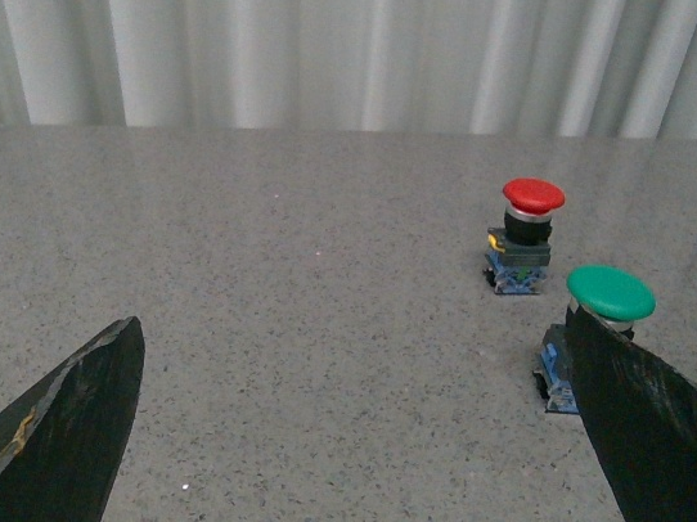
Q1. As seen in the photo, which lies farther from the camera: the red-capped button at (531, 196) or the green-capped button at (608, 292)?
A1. the red-capped button

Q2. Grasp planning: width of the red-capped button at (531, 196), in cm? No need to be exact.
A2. 4 cm

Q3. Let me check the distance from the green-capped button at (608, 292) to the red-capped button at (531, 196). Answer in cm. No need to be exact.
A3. 10 cm

